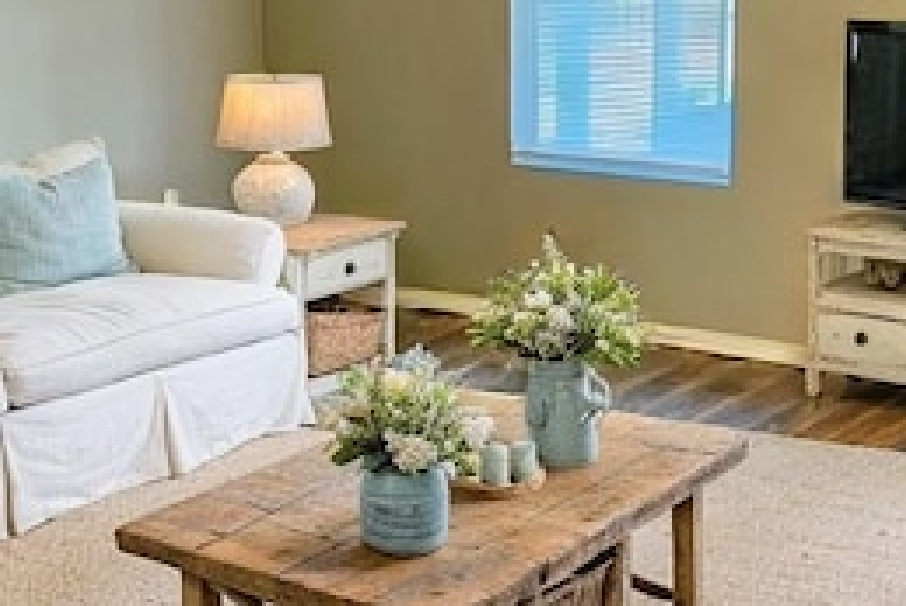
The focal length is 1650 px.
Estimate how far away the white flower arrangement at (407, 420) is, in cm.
288.1
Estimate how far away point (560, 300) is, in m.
3.314
